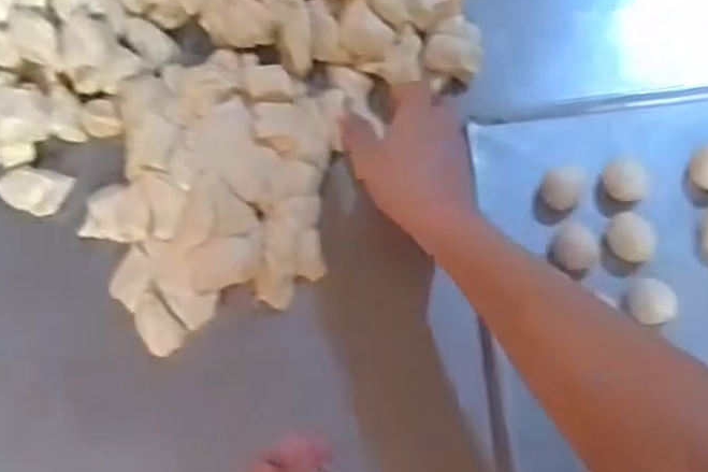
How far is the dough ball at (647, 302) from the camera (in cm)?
57.9
